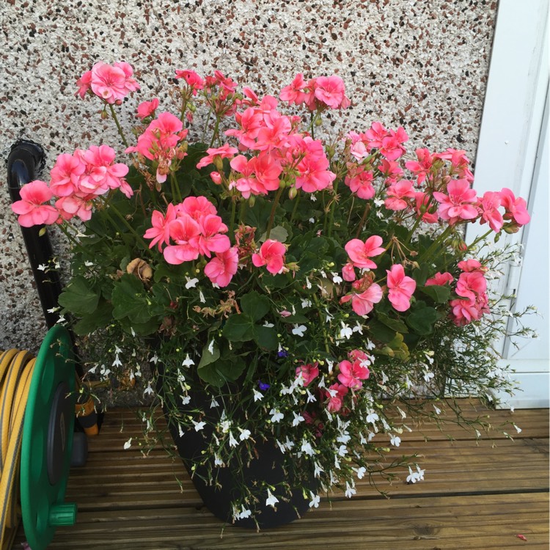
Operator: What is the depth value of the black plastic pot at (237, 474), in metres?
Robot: 1.20 meters
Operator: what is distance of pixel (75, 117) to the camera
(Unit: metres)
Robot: 1.39 meters
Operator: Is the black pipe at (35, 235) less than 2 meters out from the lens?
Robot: yes
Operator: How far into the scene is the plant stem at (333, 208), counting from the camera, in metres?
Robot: 1.14 meters
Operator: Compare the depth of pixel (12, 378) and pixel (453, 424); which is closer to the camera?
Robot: pixel (12, 378)
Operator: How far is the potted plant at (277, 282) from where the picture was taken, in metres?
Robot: 1.07 meters
